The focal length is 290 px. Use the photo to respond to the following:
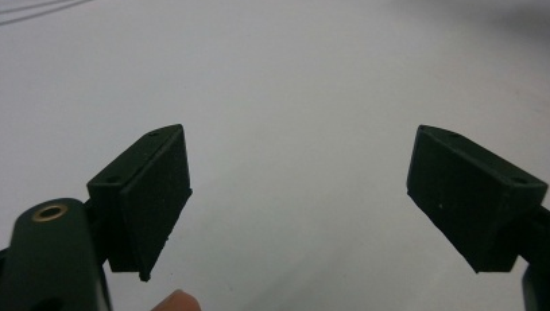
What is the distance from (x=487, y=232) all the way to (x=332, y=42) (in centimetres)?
26.6

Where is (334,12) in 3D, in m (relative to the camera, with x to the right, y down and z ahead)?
(0.072, -0.171, 0.347)

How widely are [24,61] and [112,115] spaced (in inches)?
4.56

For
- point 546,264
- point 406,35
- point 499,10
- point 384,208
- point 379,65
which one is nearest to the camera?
point 546,264

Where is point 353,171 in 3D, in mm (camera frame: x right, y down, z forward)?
(52, 11, 193)

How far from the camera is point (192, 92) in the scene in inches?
9.42

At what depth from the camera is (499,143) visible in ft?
0.707

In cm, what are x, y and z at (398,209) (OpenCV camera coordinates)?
(7.5, 3.3, 17.6)

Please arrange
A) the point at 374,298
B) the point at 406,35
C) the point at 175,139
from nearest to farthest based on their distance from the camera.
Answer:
the point at 175,139 → the point at 374,298 → the point at 406,35

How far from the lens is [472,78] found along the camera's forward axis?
0.270 metres

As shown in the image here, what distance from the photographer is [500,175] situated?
69 mm

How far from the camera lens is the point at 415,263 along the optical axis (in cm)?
15.5

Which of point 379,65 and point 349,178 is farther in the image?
point 379,65

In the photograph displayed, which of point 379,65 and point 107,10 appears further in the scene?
point 107,10

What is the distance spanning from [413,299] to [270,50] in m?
0.236

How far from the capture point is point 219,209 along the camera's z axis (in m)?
0.172

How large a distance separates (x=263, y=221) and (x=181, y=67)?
167 mm

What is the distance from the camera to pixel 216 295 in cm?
14.1

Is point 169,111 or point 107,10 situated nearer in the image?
point 169,111

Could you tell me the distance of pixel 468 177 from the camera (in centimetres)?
7.7

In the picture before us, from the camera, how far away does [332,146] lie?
20.8 centimetres

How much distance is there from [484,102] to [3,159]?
0.361 m

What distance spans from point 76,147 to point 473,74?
13.37 inches
